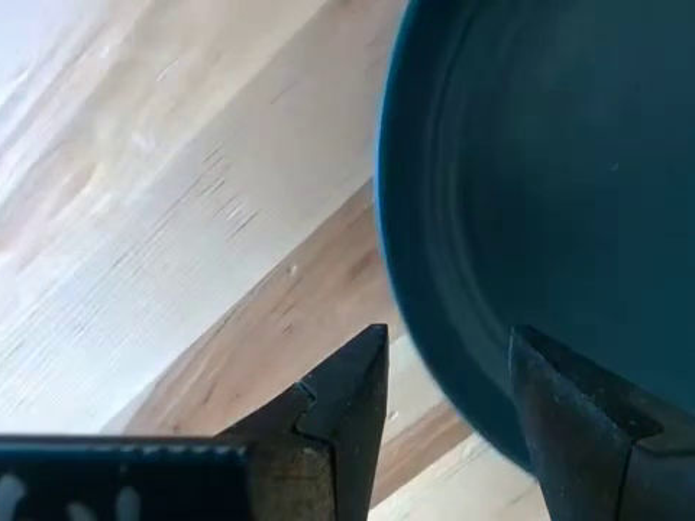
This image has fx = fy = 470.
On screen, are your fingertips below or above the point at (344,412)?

The fingertips appear above the point at (344,412) in the camera image.

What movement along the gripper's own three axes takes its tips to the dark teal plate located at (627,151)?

The fingertips need to go 5.1 cm right, 4.0 cm up and 3.9 cm forward.

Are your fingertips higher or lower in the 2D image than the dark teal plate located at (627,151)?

The fingertips are lower in the 2D image.

